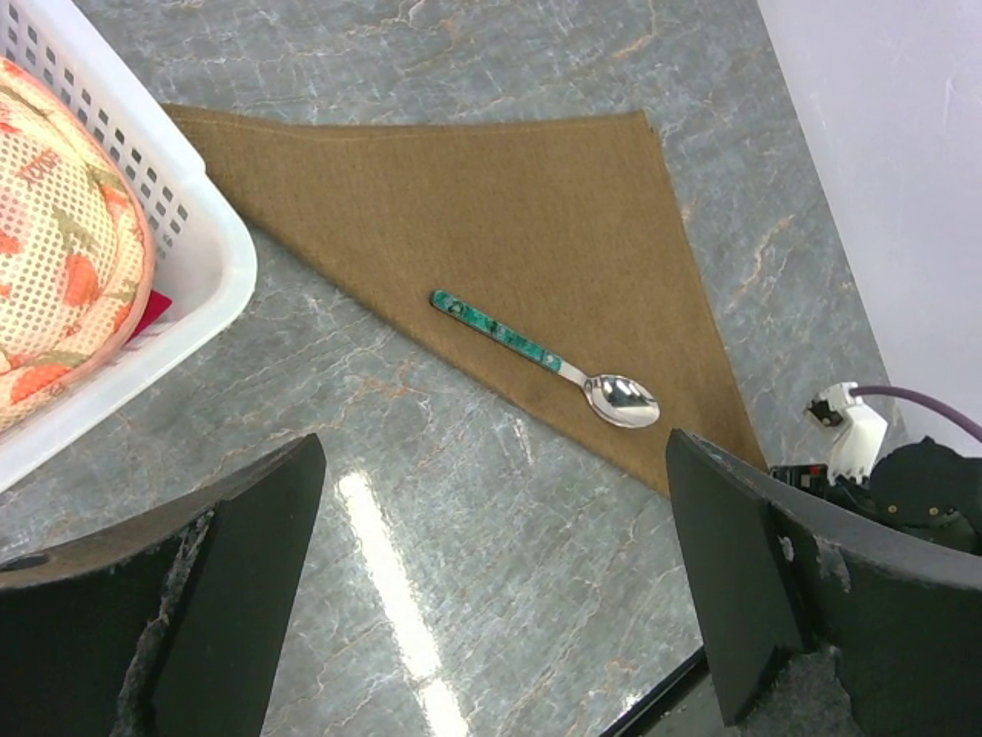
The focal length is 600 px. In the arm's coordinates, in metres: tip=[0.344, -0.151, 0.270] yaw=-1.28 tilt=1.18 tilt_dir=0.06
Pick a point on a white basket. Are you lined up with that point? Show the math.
White basket: at (206, 254)
Going straight down, the gripper lands at: (293, 487)
Gap right in the picture ≈ -0.065 m
Gap up in the picture ≈ 0.104 m
Picture right, in the arm's axes = (cos(yaw), sin(yaw)) = (cos(-1.28), sin(-1.28)) = (0.287, -0.958)
Picture up, in the arm's axes = (-sin(yaw), cos(yaw)) = (0.958, 0.287)
Move = gap right × picture right + gap up × picture up = -0.065 × (0.287, -0.958) + 0.104 × (0.958, 0.287) = (0.081, 0.092) m
Target = tip + move = (0.344, -0.151) + (0.081, 0.092) = (0.425, -0.059) m
Distance to move = √(0.081² + 0.092²) = 0.123 m
Lined up (within 0.02 m)? 0.123 ≥ 0.02, so no
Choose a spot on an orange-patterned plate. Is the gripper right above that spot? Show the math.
Orange-patterned plate: at (77, 241)
Going straight down, the gripper lands at: (293, 487)
Gap right in the picture ≈ -0.117 m
Gap up in the picture ≈ 0.101 m
Picture right, in the arm's axes = (cos(yaw), sin(yaw)) = (cos(-1.28), sin(-1.28)) = (0.287, -0.958)
Picture up, in the arm's axes = (-sin(yaw), cos(yaw)) = (0.958, 0.287)
Move = gap right × picture right + gap up × picture up = -0.117 × (0.287, -0.958) + 0.101 × (0.958, 0.287) = (0.063, 0.141) m
Target = tip + move = (0.344, -0.151) + (0.063, 0.141) = (0.407, -0.010) m
Distance to move = √(0.063² + 0.141²) = 0.154 m
Lined up (within 0.02 m)? 0.154 ≥ 0.02, so no
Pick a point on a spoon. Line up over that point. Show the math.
Spoon: at (616, 398)
Going straight down, the gripper lands at: (293, 487)
Gap right in the picture ≈ 0.244 m
Gap up in the picture ≈ 0.076 m
Picture right, in the arm's axes = (cos(yaw), sin(yaw)) = (cos(-1.28), sin(-1.28)) = (0.287, -0.958)
Picture up, in the arm's axes = (-sin(yaw), cos(yaw)) = (0.958, 0.287)
Move = gap right × picture right + gap up × picture up = 0.244 × (0.287, -0.958) + 0.076 × (0.958, 0.287) = (0.143, -0.212) m
Target = tip + move = (0.344, -0.151) + (0.143, -0.212) = (0.487, -0.363) m
Distance to move = √(0.143² + (-0.212)²) = 0.256 m
Lined up before moving (within 0.02 m)? 0.256 ≥ 0.02, so no
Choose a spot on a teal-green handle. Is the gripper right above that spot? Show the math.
Teal-green handle: at (441, 300)
Going straight down, the gripper lands at: (293, 487)
Gap right in the picture ≈ 0.090 m
Gap up in the picture ≈ 0.135 m
Picture right, in the arm's axes = (cos(yaw), sin(yaw)) = (cos(-1.28), sin(-1.28)) = (0.287, -0.958)
Picture up, in the arm's axes = (-sin(yaw), cos(yaw)) = (0.958, 0.287)
Move = gap right × picture right + gap up × picture up = 0.090 × (0.287, -0.958) + 0.135 × (0.958, 0.287) = (0.155, -0.047) m
Target = tip + move = (0.344, -0.151) + (0.155, -0.047) = (0.499, -0.198) m
Distance to move = √(0.155² + (-0.047)²) = 0.162 m
Lined up (within 0.02 m)? 0.162 ≥ 0.02, so no
